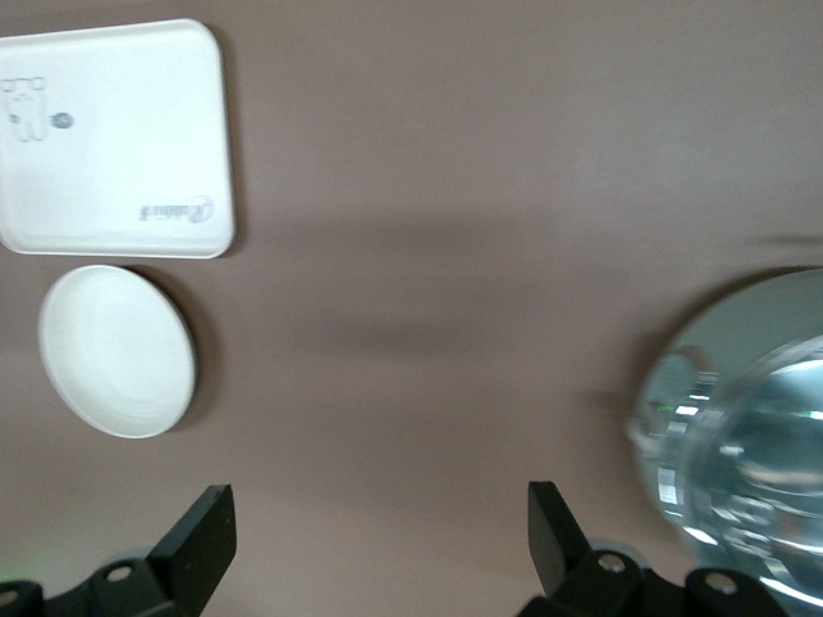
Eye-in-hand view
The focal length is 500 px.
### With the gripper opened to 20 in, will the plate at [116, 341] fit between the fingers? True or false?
True.

